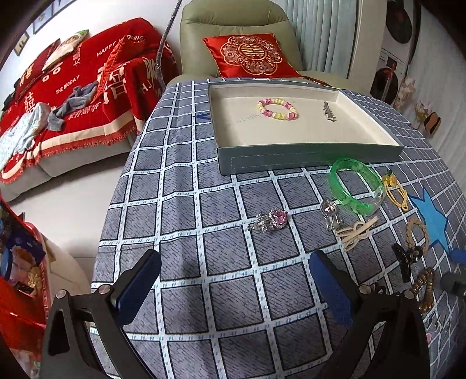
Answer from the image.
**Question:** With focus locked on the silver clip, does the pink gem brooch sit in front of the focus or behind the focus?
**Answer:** In front of the focus.

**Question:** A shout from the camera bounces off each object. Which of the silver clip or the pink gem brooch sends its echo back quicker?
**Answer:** The pink gem brooch.

